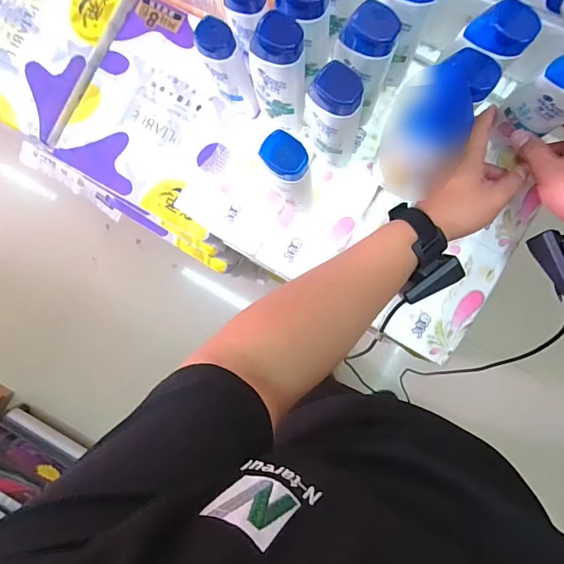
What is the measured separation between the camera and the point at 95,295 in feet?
4.743

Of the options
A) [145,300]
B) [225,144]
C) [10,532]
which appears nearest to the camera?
[10,532]

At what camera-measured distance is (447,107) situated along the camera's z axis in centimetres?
36.7

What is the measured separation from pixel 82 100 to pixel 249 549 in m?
0.646

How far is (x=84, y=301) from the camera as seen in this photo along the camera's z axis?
4.756ft

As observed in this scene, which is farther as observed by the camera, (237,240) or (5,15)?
(5,15)

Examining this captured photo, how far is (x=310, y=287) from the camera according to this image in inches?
14.57

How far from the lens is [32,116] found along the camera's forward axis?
610mm

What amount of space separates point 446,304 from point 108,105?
55.2 centimetres

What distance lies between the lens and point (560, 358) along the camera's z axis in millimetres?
536

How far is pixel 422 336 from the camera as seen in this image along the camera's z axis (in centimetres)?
49.4

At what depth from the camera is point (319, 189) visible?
505 millimetres

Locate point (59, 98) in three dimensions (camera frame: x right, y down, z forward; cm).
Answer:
(-33.3, -27.6, 61.1)

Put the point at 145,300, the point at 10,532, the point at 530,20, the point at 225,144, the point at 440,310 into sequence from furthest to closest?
the point at 145,300 → the point at 225,144 → the point at 440,310 → the point at 530,20 → the point at 10,532

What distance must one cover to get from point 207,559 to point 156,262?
1.331 m

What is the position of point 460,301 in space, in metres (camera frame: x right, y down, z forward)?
(0.215, 0.023, 0.492)

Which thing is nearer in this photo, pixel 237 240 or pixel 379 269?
pixel 379 269

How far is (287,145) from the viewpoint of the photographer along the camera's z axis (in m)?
0.350

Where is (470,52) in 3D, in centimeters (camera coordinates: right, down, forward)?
(15.7, -19.1, 34.0)

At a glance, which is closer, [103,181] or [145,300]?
[103,181]

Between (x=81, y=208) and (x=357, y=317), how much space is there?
1296 mm

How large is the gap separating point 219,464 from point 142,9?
650mm

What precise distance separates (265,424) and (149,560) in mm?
143
